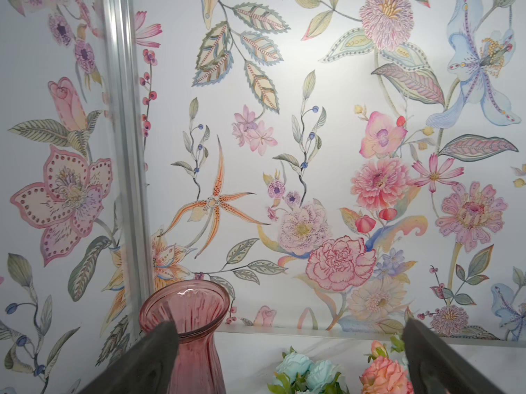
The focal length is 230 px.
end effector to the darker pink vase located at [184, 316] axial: 15.0 cm.
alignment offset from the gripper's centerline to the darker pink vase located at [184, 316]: Left 14.1 cm, down 17.6 cm.
